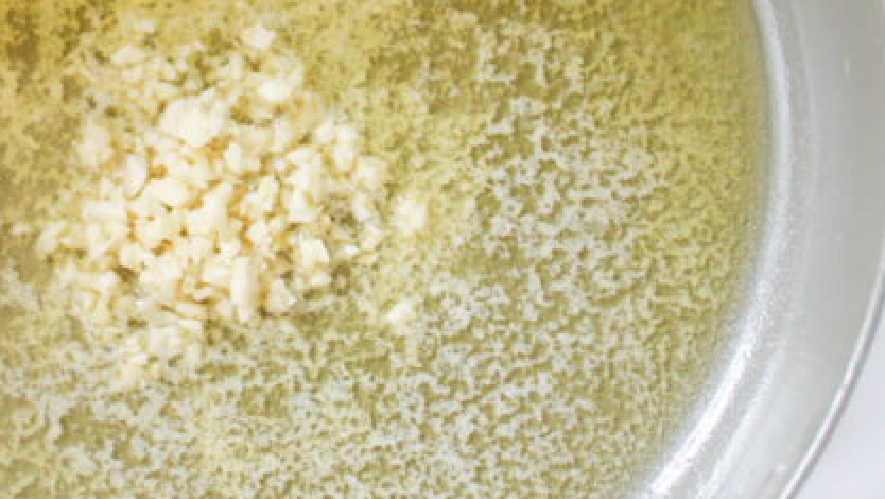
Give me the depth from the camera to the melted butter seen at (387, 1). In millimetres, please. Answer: It's about 452mm away.
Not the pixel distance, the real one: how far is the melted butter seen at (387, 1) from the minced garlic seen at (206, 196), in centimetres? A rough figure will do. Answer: It's about 5cm.
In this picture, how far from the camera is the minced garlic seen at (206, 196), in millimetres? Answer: It's 443mm away.
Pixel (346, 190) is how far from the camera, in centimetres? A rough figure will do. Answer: 45cm, roughly.
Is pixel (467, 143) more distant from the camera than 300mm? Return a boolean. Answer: true
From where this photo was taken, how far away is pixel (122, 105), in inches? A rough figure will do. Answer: Close to 18in.
